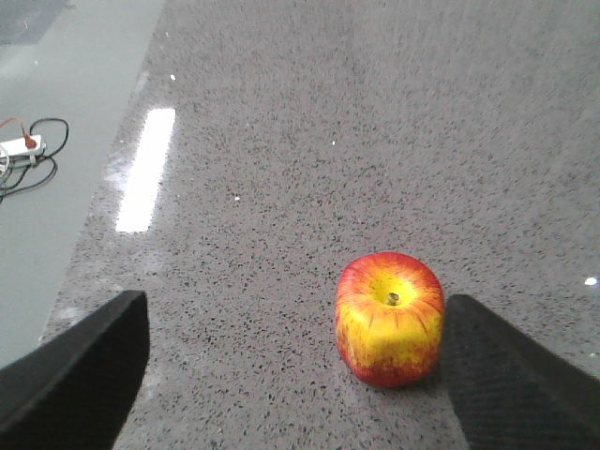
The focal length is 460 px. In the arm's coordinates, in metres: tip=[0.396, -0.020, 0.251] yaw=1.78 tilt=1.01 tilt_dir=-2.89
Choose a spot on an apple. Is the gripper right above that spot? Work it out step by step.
Apple: at (390, 295)
Where the gripper would land: below the picture
Offset right in the picture: about 0.047 m
Offset up in the picture: about 0.072 m
Picture right, in the arm's axes = (cos(yaw), sin(yaw)) = (cos(1.78), sin(1.78)) = (-0.208, 0.978)
Picture up, in the arm's axes = (-sin(yaw), cos(yaw)) = (-0.978, -0.208)
Move = offset right * picture right + offset up * picture up = 0.047 * (-0.208, 0.978) + 0.072 * (-0.978, -0.208) = (-0.080, 0.031) m
Goal = tip + move = (0.396, -0.020) + (-0.080, 0.031) = (0.316, 0.011) m
Distance to move = sqrt((-0.080)^2 + 0.031^2) = 0.086 m
Lined up (within 0.02 m)? 0.086 >= 0.02, so no
